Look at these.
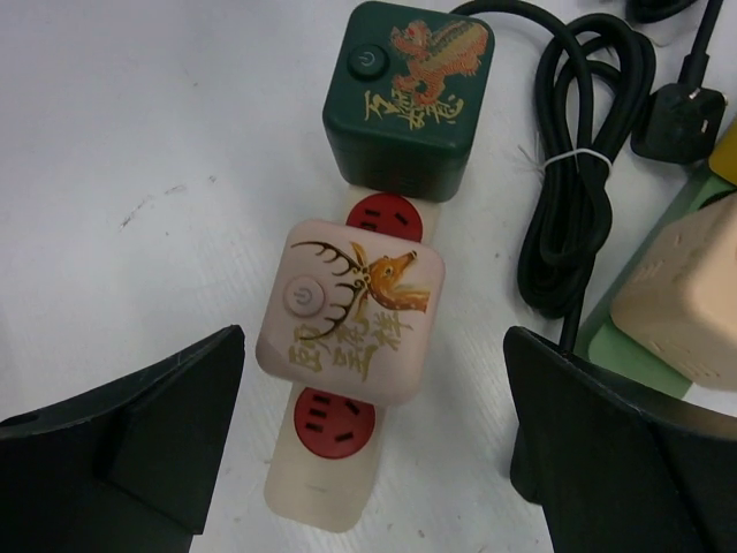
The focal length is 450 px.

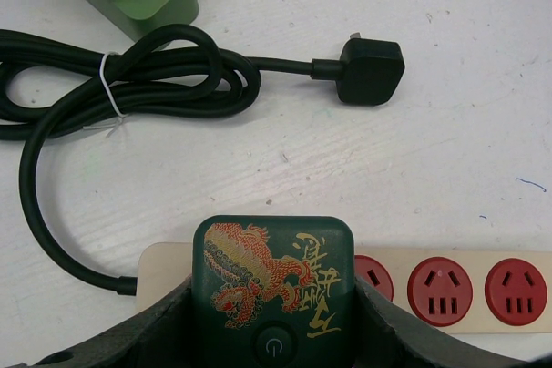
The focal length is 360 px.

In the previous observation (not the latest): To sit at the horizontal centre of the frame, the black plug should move left.
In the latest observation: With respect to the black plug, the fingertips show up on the left side of the frame.
